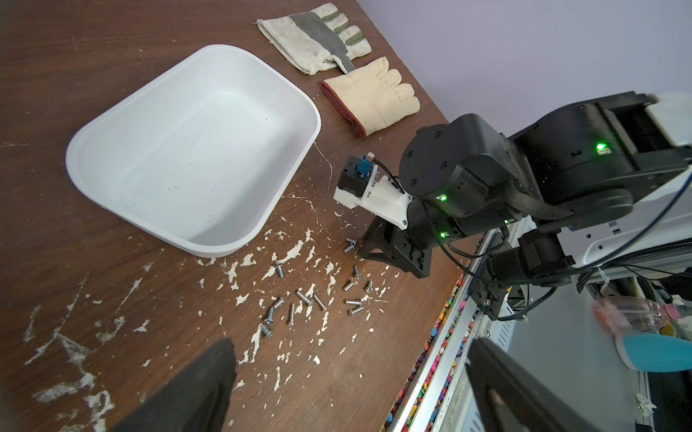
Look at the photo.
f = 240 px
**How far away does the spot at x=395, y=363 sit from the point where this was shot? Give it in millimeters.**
The spot at x=395, y=363 sits about 323 mm away.

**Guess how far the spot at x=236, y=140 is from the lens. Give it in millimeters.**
Approximately 331 mm.

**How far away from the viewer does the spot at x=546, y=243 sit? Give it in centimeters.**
Approximately 37.3 cm.

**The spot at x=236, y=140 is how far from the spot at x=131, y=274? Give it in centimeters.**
Around 18.6 cm, point to point.

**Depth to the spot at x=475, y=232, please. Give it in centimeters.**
Depth: 22.0 cm.

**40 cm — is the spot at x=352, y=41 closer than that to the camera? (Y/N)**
N

